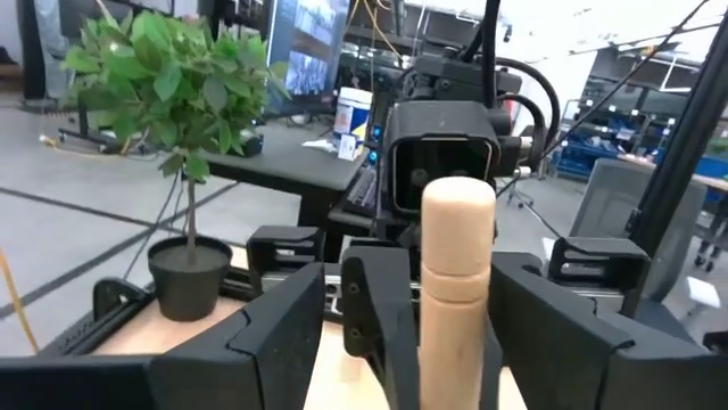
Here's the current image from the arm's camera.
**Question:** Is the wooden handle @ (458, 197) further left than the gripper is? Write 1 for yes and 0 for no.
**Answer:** 0

